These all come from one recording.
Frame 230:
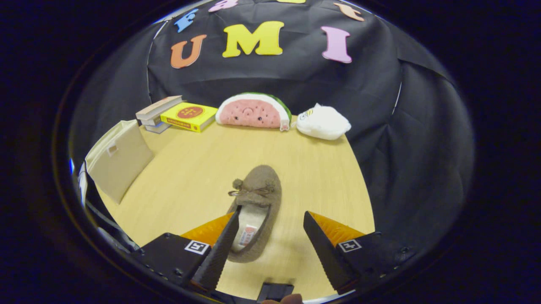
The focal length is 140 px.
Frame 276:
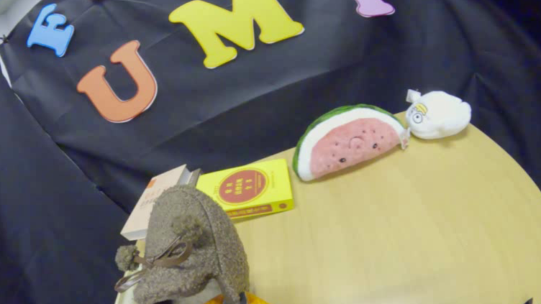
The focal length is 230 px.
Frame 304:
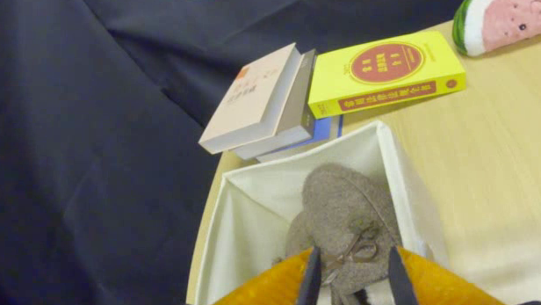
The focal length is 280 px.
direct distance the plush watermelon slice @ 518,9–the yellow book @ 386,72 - 29.1 centimetres
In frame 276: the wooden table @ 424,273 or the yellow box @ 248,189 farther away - the yellow box
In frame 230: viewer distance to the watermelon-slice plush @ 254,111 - 48.4 centimetres
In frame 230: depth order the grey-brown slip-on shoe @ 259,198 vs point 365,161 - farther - point 365,161
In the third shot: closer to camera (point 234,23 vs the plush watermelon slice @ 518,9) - the plush watermelon slice @ 518,9
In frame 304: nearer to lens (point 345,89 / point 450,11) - point 345,89
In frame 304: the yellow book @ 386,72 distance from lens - 43.2 centimetres
